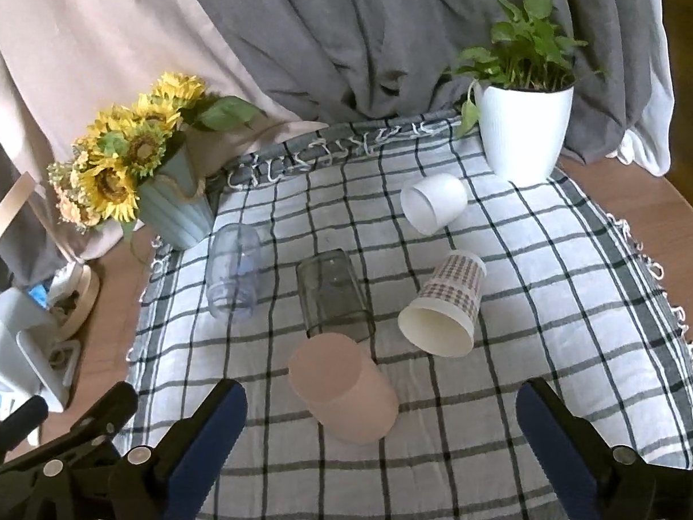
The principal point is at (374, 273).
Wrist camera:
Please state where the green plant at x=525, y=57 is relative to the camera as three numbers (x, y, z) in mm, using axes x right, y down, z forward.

(190, -294, 363)

